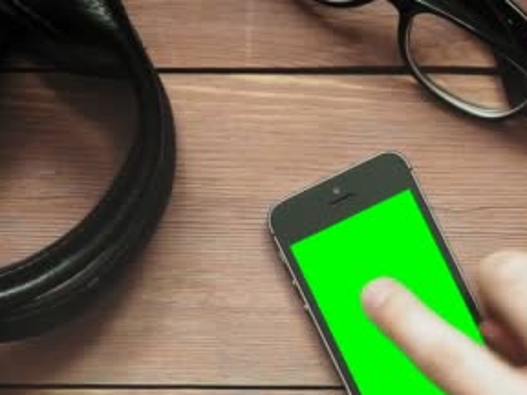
<question>Give an estimate of the distance between the smartphone at <365, 359> and the eyeglass lens at <463, 68>. (in centimeters)</question>
<answer>roughly 11.8 cm</answer>
<question>Taking depth into account, what's the distance between the spot at pixel <463, 362> and the spot at pixel <396, 311>, in centimeters?</question>
<answer>roughly 3.0 cm</answer>
<question>Tell me the distance from the viewpoint to the smartphone. (in centimeters)</question>
<answer>roughly 58.5 cm</answer>
<question>What's the range from the camera to the eyeglass lens at <463, 68>, in centimeters?</question>
<answer>roughly 59.7 cm</answer>
<question>Tell me the distance from the camera to the spot at pixel <15, 44>. (in centimeters)</question>
<answer>roughly 59.0 cm</answer>
<question>How far away does the spot at pixel <231, 41> sit from the point where this was shot, in centimeters?</question>
<answer>roughly 59.3 cm</answer>
